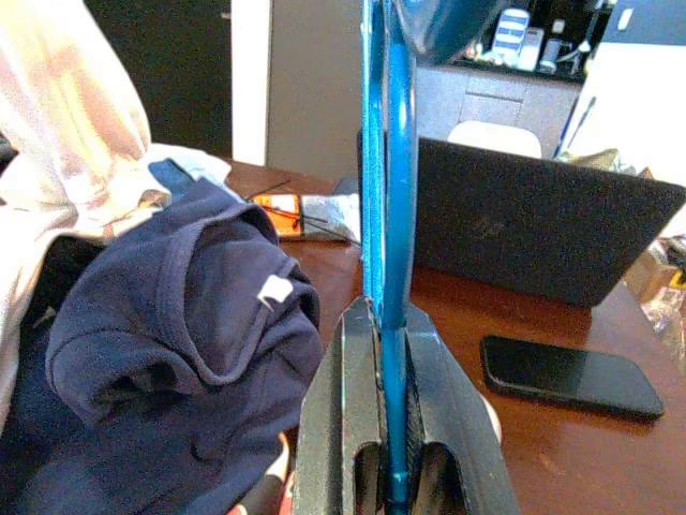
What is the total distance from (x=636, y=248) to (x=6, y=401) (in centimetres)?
47.2

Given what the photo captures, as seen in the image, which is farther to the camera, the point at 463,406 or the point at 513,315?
the point at 513,315

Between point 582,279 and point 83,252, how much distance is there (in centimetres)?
43.4

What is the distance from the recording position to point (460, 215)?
0.417 m

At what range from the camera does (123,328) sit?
0.668ft

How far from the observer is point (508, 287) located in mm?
472

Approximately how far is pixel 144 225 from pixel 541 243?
34.4 cm

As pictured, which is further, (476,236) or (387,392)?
(476,236)

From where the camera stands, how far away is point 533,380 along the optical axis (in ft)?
1.203

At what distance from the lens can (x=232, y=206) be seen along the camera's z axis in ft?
1.071

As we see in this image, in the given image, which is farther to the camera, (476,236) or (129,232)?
(476,236)

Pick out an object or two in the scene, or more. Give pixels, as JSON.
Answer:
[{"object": "phone", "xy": [568, 376]}]

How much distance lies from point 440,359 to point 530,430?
30.2cm

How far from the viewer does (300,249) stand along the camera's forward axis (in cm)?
52.3

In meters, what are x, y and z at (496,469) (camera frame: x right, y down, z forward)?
(0.023, 0.032, 0.064)

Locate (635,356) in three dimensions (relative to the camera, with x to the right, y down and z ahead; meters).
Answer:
(0.289, 0.102, 0.422)

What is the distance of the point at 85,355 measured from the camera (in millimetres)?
187

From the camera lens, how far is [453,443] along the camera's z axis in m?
0.065
